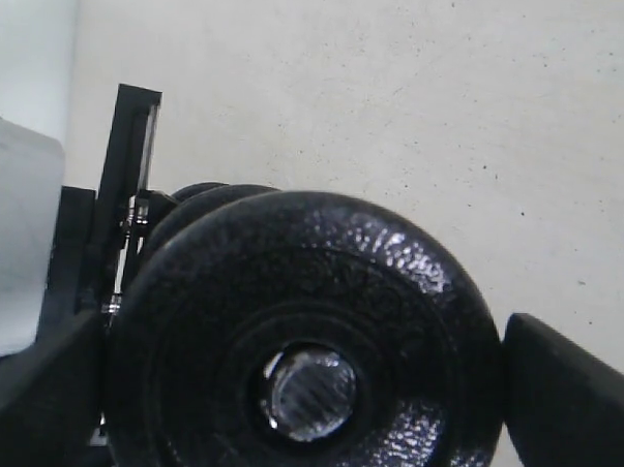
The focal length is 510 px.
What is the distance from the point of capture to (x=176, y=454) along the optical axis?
93mm

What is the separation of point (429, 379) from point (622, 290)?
13.9 centimetres

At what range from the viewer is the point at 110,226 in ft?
0.720

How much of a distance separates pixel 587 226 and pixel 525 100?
0.198ft

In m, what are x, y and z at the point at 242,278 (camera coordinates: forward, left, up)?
(0.091, 0.012, -0.008)

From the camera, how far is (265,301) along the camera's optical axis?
0.302ft

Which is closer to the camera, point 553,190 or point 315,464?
point 315,464

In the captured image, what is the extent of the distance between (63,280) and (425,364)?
16.5 centimetres

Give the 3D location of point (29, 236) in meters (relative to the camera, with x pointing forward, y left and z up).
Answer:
(0.166, 0.091, -0.001)

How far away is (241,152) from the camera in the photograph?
40.9 cm

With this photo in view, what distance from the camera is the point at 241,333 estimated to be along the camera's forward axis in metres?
0.092

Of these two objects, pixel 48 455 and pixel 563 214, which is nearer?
pixel 48 455

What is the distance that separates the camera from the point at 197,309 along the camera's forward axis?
0.091 m

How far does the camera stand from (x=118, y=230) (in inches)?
8.87

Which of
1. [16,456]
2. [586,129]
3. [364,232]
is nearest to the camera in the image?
[16,456]

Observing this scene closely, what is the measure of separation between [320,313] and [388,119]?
211 millimetres

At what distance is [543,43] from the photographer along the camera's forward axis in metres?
0.215

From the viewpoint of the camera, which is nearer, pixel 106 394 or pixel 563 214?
pixel 106 394

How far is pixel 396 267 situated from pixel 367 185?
210 millimetres

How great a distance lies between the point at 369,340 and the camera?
3.66 inches

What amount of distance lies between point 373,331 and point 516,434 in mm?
33

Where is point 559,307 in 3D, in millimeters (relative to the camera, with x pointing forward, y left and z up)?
(214, -102, -30)

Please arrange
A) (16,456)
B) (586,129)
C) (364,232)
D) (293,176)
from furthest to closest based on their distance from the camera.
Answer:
(293,176)
(586,129)
(364,232)
(16,456)
